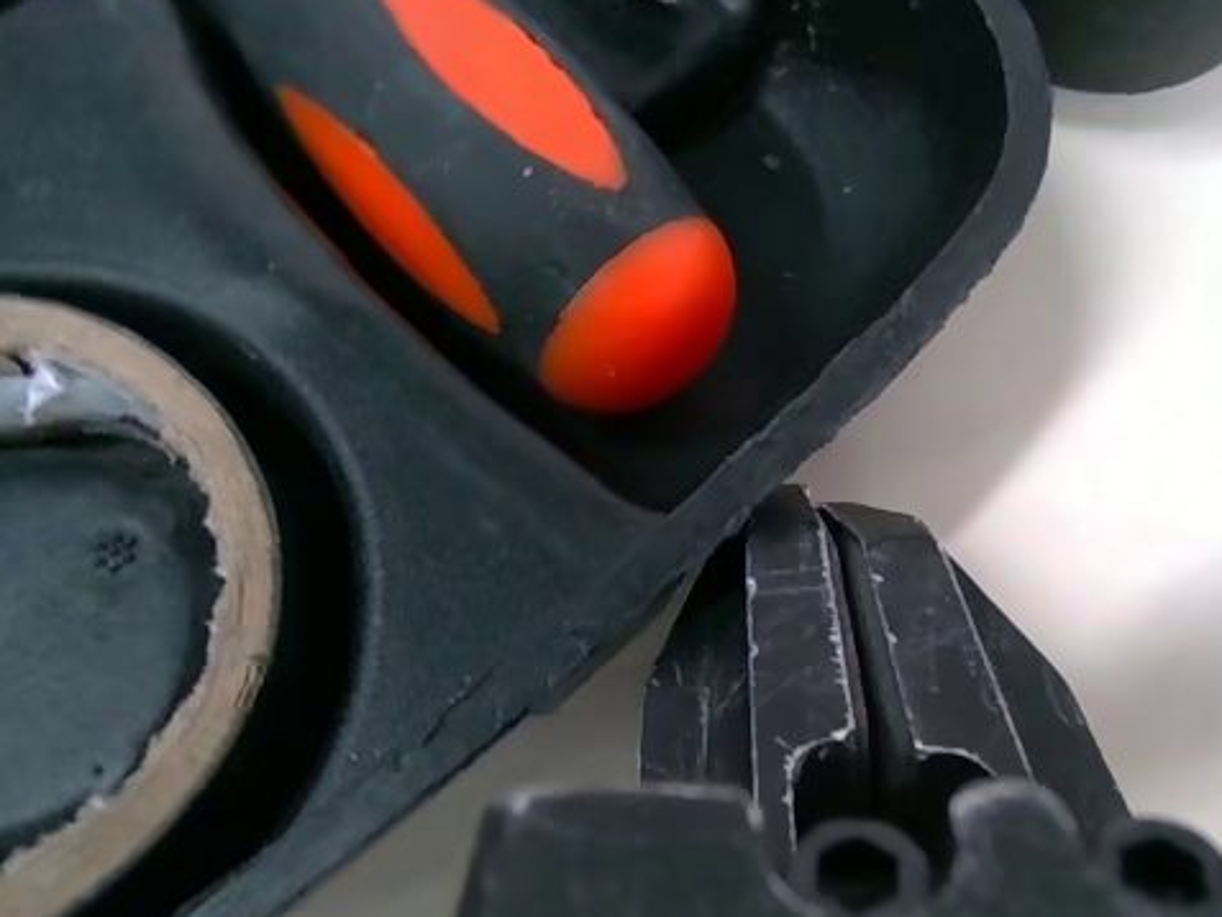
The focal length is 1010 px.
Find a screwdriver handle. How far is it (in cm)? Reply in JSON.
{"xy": [490, 170], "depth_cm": 9.5}
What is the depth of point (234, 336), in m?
0.092
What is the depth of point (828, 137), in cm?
12.4
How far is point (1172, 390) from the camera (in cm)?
12.0
